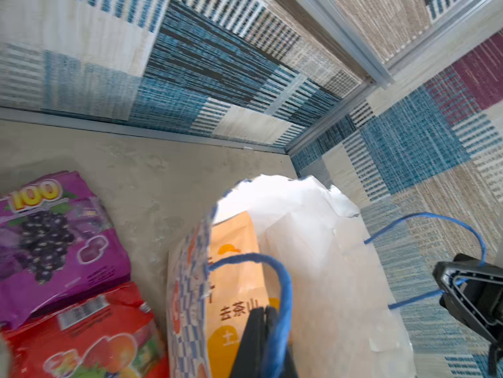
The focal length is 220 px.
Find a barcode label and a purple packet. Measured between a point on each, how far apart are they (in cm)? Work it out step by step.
Barcode label: at (82, 312), depth ≈ 27.4 cm
Purple packet: at (40, 249), depth ≈ 25.9 cm
Gap in the image plane ≈ 8.4 cm
Depth gap = 27.4 - 25.9 = 1.5 cm
Distance = √(gap in the image plane² + depth gap²) = √(8.4² + 1.5²) = 8.5 cm
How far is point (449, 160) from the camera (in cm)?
55.4
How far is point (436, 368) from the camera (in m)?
0.592
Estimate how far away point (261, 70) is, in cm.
50.1
